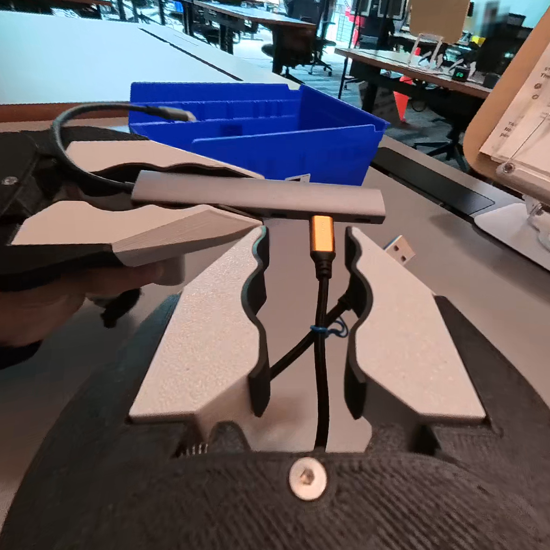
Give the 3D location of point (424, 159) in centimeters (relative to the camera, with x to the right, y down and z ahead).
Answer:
(31.2, -24.2, 61.3)

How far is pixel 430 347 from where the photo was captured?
0.242 feet

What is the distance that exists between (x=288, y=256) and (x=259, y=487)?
30.2cm

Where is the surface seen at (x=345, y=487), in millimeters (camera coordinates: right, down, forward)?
(11, 32, 50)

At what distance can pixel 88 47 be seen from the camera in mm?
947

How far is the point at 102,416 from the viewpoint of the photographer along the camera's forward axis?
0.067 metres

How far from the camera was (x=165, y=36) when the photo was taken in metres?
1.278

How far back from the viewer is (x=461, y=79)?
1480mm

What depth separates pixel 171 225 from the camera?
0.474 feet

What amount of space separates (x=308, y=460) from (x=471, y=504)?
0.082 feet

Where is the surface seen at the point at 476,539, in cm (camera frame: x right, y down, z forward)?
(2.8, 3.6, 4.3)

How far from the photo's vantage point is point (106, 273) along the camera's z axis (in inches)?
6.88

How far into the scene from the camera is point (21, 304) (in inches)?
7.28

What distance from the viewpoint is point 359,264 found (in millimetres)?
102

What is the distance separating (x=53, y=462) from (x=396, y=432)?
0.061m

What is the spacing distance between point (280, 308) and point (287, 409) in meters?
0.092
